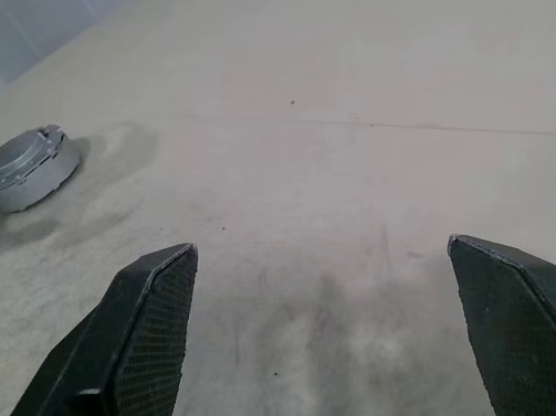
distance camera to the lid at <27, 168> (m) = 0.328
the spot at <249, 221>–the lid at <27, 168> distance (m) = 0.197
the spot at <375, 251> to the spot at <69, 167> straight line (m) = 0.268
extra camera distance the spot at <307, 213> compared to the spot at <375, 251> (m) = 0.033
